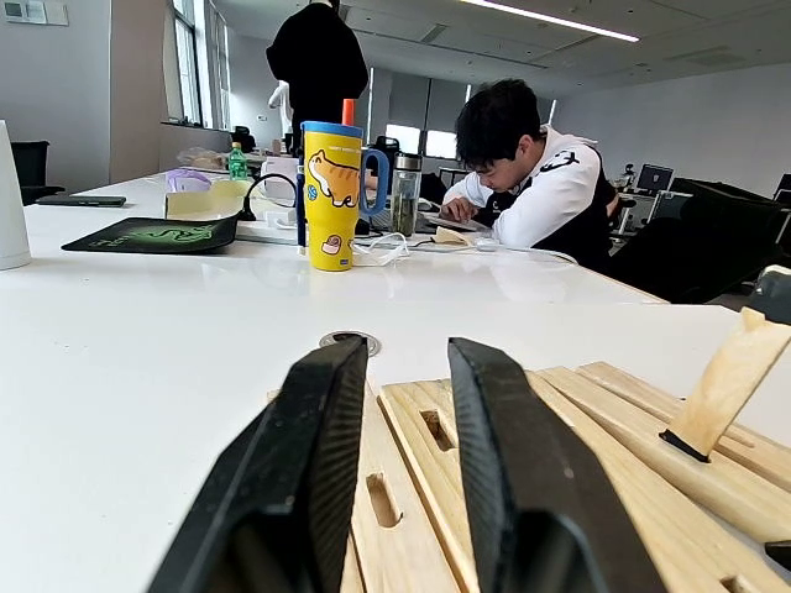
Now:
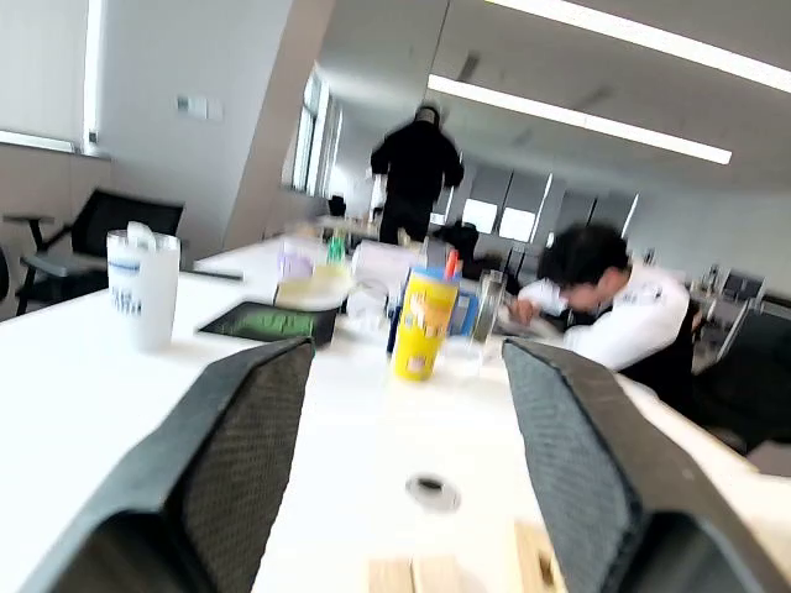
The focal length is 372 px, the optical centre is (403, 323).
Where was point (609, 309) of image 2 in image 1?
[528, 184]
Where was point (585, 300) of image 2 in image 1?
[505, 179]
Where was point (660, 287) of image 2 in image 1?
[573, 150]
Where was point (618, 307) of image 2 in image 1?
[536, 177]
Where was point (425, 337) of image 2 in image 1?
[334, 208]
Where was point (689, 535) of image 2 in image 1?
on the gripper
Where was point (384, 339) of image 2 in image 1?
[294, 234]
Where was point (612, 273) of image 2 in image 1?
[527, 144]
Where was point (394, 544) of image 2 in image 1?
hidden
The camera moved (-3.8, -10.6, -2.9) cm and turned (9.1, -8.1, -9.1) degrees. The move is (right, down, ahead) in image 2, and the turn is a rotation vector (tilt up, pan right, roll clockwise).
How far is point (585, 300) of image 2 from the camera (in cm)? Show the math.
Match in image 1: (505, 179)
Lens distortion: small
Corrected for the turn = (505, 179) rotated by (-9.1, 8.1, 9.1) degrees = (576, 260)
Shift in y = 260 − 300 = -40 px
Pixels from centre = 260 − 323 = -63 px
Depth = (focal length × move down − pixels from centre × move ahead) ÷ shift = (372 × (-10.6) − (-63) × (-2.9)) ÷ (-40) = (-3943.2 − 182.7) ÷ (-40) = -4125.9 ÷ (-40) = 103.1 cm
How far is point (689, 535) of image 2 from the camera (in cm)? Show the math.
Match in image 1: it moves with the camera, so can't triangulate
Depth by eye ≈ 4.6 cm
